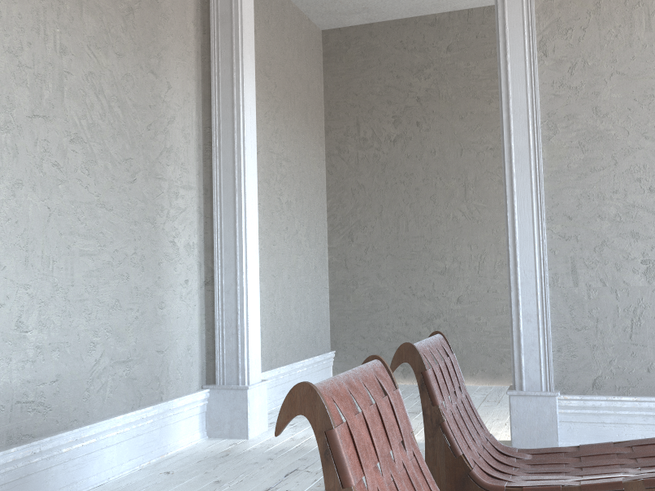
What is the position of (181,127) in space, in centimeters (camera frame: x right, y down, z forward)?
(-86, -70, 424)

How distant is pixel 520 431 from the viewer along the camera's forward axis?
3747 mm

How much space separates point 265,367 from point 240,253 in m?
1.23

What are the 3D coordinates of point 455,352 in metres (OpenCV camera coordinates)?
(1.11, 0.93, 6.25)

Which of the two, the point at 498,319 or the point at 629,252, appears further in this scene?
the point at 498,319

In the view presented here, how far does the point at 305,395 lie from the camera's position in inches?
51.2

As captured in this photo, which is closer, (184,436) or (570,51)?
(570,51)

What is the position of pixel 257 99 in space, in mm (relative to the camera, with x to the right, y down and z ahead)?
(-519, -1078, 5297)

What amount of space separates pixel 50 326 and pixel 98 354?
365 millimetres

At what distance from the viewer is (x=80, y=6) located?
3386mm

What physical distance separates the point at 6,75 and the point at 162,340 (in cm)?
164

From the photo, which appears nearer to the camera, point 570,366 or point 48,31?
point 48,31

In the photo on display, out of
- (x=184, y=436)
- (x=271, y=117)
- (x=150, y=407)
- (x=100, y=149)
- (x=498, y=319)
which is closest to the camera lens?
(x=100, y=149)

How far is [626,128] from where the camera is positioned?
145 inches

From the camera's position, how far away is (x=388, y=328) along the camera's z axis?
6455 mm

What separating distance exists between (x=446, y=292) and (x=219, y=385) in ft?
8.67

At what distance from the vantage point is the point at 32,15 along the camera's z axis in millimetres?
3081

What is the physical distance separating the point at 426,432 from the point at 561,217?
2.06 metres

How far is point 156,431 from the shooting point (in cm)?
383

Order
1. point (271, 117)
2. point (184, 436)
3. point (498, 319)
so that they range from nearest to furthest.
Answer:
point (184, 436), point (271, 117), point (498, 319)

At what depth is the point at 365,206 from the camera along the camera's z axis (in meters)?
6.57

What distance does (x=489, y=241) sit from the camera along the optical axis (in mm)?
6199

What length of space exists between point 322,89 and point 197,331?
3207 mm
